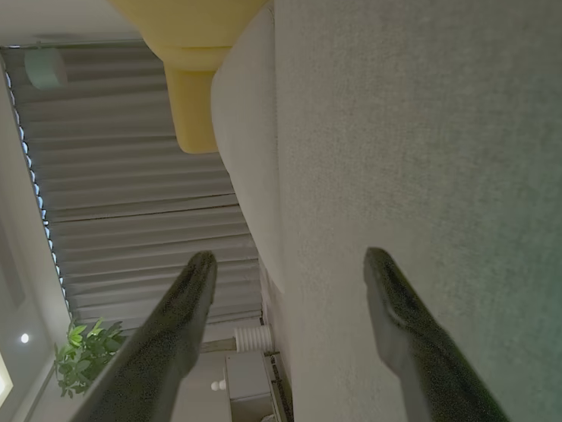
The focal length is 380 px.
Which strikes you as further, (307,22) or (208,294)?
(307,22)

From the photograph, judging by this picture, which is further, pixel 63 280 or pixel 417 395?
pixel 63 280

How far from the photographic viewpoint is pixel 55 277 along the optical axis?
3.77 m

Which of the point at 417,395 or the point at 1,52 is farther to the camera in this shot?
the point at 1,52

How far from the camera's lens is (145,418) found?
0.202ft

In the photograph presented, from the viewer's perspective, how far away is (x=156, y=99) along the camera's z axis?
3.55 metres

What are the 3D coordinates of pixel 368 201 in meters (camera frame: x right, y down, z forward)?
(0.041, -0.004, 0.174)

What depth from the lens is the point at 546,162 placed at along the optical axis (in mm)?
91

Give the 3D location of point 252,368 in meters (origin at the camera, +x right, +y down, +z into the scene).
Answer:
(-0.239, 1.319, 3.065)

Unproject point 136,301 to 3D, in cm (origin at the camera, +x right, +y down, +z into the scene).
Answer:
(-157.7, 98.7, 403.9)

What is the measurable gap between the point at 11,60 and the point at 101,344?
259.4cm

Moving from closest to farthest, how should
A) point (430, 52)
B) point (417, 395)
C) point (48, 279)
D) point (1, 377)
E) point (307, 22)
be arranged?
point (417, 395), point (430, 52), point (307, 22), point (1, 377), point (48, 279)

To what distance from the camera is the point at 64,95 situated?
134.17 inches

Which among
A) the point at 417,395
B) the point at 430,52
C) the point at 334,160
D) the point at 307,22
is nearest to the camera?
the point at 417,395

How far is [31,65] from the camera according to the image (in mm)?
2794

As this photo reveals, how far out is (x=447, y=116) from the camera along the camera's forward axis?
12.1cm

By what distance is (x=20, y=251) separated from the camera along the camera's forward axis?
3630mm

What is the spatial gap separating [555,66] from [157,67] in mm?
3814

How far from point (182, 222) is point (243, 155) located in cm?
320.5

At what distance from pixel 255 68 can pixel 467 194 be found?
0.59m

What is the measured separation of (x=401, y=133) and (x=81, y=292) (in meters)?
4.42

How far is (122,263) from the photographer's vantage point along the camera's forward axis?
390.0 centimetres

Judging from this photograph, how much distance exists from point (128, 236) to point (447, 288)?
4.05 m
